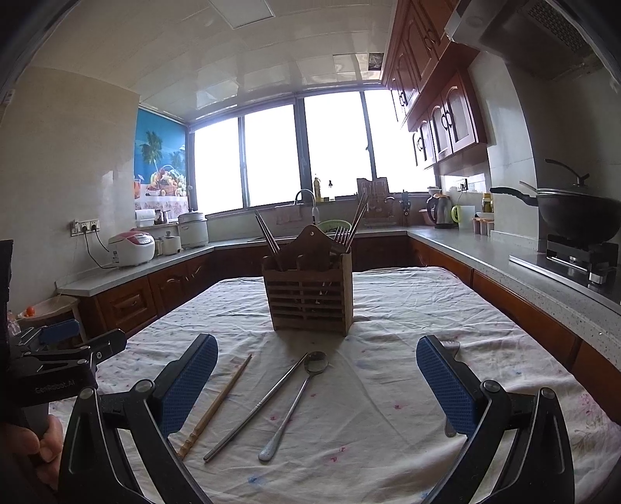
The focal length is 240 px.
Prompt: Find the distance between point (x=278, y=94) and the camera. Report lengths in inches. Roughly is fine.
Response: 81 inches

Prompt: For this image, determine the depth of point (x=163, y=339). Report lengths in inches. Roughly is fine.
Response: 16 inches

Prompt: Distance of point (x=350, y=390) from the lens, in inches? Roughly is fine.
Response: 10 inches

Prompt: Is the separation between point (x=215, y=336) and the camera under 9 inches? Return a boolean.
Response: false

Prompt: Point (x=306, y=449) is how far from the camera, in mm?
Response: 175 millimeters

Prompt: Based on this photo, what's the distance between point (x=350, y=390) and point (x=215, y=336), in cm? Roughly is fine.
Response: 29 centimeters

